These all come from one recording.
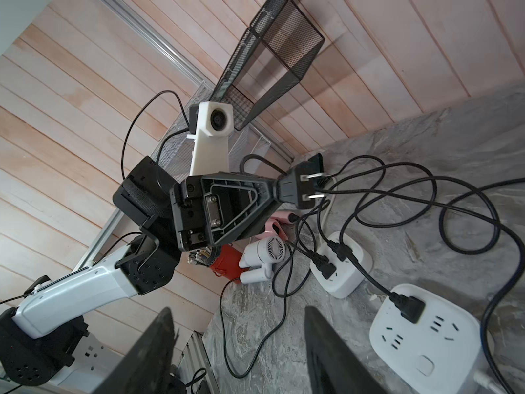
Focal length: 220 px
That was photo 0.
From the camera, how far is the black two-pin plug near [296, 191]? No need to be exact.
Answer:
approximately 0.16 m
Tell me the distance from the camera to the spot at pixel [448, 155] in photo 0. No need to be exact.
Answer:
approximately 0.41 m
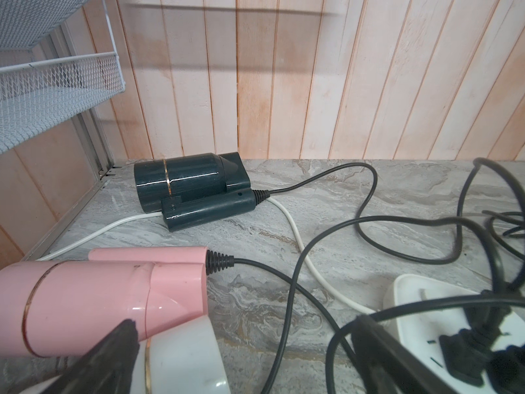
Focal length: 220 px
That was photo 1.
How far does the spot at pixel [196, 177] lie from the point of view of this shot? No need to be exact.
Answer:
approximately 0.28 m
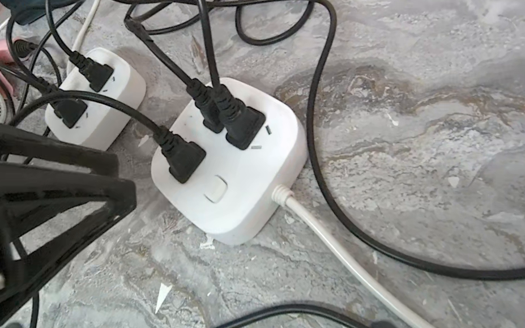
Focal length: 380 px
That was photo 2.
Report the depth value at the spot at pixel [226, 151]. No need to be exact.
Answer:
approximately 0.27 m
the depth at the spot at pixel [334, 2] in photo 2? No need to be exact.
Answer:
approximately 0.32 m
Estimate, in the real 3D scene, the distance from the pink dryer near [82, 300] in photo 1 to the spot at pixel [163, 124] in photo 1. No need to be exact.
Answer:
approximately 0.33 m
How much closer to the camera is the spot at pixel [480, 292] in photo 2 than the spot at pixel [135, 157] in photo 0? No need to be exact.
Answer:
0.48 m
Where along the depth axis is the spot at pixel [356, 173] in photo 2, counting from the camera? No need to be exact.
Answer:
approximately 0.26 m
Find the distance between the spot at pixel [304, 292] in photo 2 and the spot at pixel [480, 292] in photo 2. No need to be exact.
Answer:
approximately 0.09 m
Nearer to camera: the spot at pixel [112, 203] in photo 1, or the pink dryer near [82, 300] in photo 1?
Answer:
the pink dryer near [82, 300] in photo 1
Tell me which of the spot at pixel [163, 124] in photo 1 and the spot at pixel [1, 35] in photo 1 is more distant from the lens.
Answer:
the spot at pixel [163, 124] in photo 1
